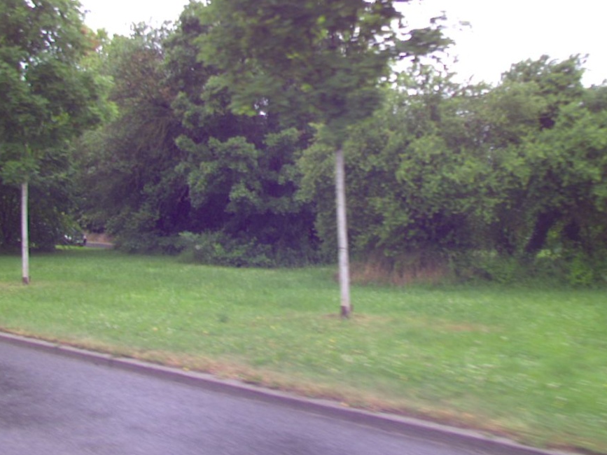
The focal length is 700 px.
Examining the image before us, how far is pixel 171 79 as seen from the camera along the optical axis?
77.4 feet

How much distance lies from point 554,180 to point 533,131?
148cm

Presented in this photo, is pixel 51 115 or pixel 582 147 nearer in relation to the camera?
pixel 51 115

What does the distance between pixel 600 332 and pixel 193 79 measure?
756 inches

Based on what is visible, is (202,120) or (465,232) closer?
(465,232)

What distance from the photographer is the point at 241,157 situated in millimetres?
21381

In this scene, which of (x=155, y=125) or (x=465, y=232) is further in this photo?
(x=155, y=125)

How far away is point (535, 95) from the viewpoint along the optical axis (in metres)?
17.3

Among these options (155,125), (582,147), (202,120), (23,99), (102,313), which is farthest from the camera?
(155,125)

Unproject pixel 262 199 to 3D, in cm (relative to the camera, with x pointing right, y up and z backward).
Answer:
(-139, 91, -2348)

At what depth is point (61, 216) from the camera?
2987 centimetres

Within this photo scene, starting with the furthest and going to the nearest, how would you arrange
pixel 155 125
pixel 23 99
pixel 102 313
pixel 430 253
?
pixel 155 125
pixel 430 253
pixel 23 99
pixel 102 313

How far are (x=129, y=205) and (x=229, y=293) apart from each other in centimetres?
1930

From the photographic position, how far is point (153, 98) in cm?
2536

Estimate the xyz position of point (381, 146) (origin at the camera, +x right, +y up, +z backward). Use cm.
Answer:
(186, 189, -1680)

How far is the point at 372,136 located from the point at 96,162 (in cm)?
1686

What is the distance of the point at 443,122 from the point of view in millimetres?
16030

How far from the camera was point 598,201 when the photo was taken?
15.3 metres

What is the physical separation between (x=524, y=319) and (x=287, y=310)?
345 cm

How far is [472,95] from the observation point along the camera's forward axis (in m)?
17.4

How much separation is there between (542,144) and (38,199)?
21577 millimetres

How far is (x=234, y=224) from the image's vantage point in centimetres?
2639

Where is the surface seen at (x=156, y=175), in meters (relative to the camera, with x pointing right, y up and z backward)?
(-6.50, 2.25, -30.51)
